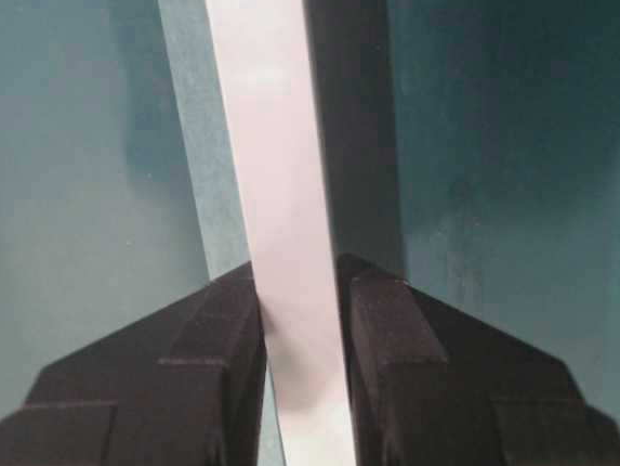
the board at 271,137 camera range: 4 inches
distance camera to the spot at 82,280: 6 inches
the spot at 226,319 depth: 4 inches
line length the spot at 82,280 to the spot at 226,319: 3 inches
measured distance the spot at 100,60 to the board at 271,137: 2 inches
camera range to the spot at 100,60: 5 inches
